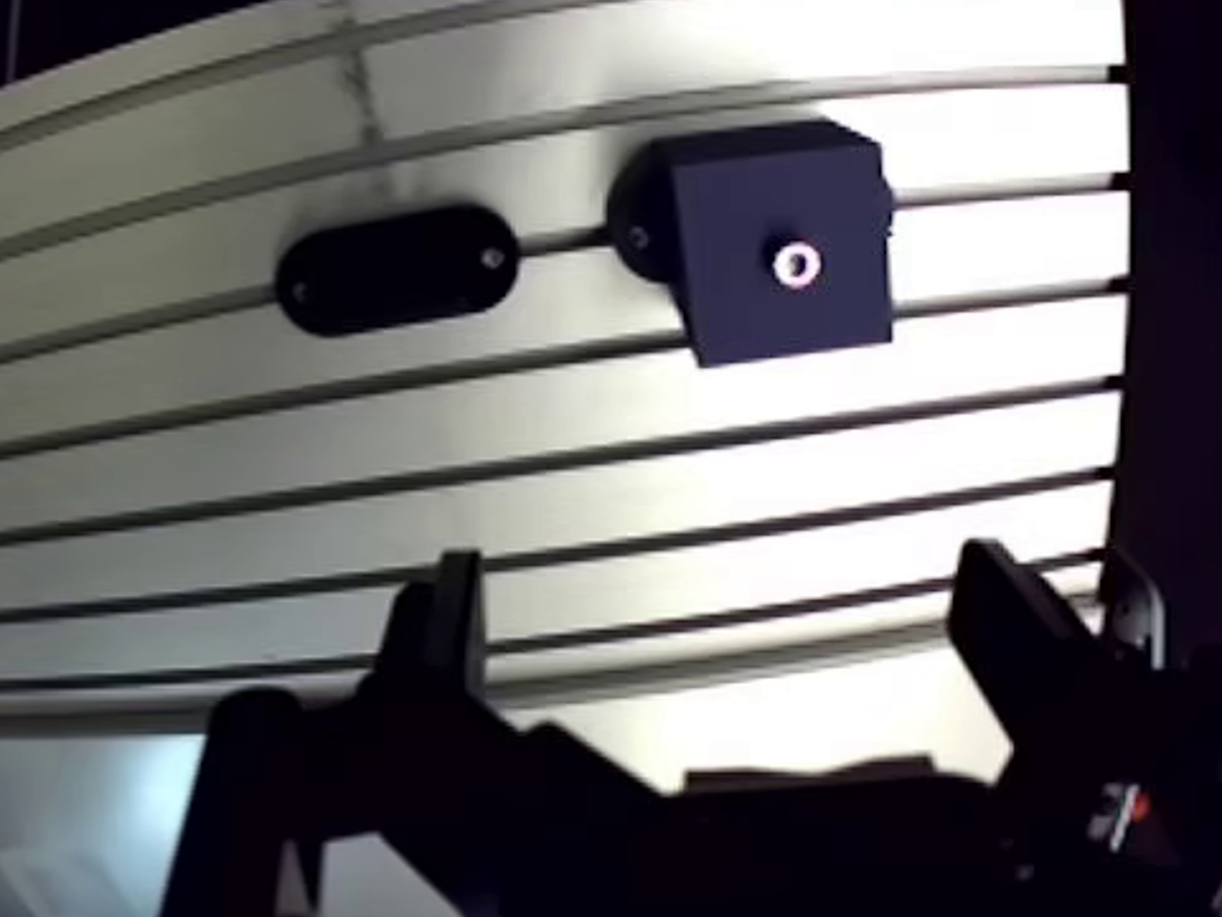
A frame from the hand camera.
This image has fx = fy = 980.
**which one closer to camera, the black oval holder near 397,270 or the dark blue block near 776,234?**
the dark blue block

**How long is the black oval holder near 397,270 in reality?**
about 10.7 cm

